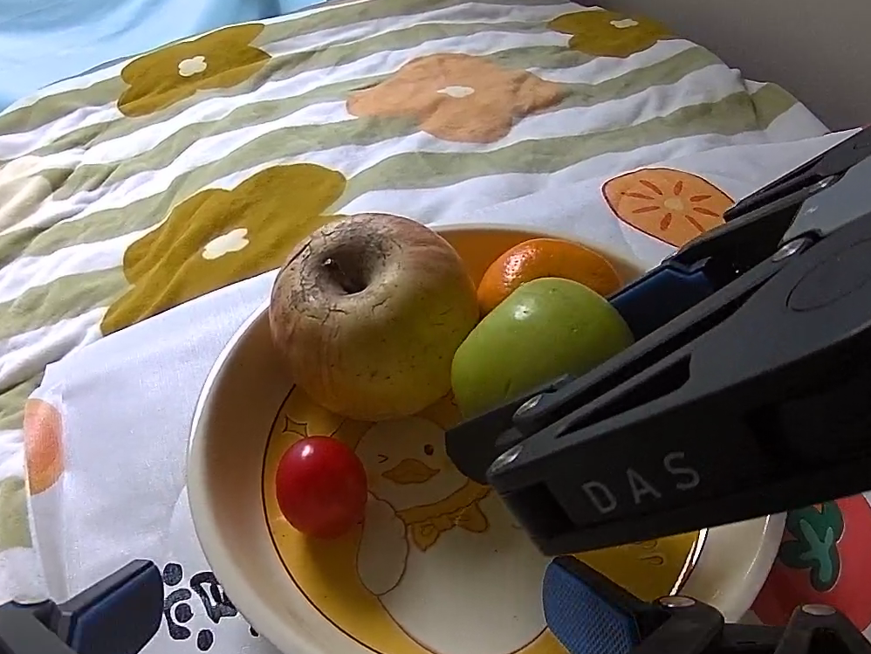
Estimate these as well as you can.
The side of the image the green apple at x=538, y=343 must move toward to reach the cream plate at x=224, y=513 is the left.
If the robot picked up the wrinkled yellow-brown apple at x=373, y=317, it would carry it to the green apple at x=538, y=343 by moving it to the right in the frame.
In the image, the green apple at x=538, y=343 is, relative to the small red tomato at x=320, y=487, on the right.
